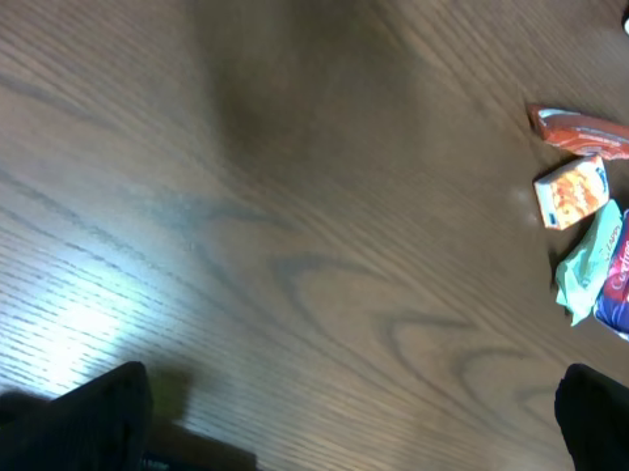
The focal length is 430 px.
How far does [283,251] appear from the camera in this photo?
0.355 metres

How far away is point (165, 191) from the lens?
32.5cm

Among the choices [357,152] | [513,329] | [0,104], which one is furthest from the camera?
[513,329]

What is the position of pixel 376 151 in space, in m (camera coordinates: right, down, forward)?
(0.055, -0.074, 0.368)

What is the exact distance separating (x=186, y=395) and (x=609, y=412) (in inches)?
12.94

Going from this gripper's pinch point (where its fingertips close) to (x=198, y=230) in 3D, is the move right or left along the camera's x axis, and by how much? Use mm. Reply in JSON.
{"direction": "left", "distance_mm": 96}

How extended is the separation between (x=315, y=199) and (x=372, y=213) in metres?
0.054

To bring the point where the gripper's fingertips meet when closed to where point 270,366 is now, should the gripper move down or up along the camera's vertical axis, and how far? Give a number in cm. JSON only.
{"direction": "down", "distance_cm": 7.7}

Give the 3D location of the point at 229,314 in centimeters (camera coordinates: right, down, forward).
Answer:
(-6.7, 6.4, 34.8)

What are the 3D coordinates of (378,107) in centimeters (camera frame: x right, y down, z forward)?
(5.5, -11.0, 36.4)

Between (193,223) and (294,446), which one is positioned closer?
(193,223)

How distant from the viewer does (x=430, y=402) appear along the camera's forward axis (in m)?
0.412

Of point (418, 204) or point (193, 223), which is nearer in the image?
point (193, 223)

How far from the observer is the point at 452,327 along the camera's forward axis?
16.12 inches

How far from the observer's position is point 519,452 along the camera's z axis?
0.452 m

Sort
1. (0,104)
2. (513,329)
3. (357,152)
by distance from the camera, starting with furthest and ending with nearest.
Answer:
(513,329) → (357,152) → (0,104)

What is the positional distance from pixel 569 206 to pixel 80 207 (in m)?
0.434

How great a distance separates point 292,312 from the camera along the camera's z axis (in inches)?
14.26

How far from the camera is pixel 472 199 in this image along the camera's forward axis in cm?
40.0

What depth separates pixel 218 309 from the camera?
34.5 cm

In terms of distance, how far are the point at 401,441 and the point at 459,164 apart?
0.275 m

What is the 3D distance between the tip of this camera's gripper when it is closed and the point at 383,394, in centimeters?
32.8

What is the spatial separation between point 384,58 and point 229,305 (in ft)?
0.804

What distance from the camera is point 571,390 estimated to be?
0.085 metres

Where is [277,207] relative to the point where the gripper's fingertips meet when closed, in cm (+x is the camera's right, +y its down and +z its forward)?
(-3.7, -5.7, 25.5)

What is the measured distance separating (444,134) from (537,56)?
13.5 centimetres

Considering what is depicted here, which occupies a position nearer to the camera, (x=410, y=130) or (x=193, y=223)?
(x=193, y=223)
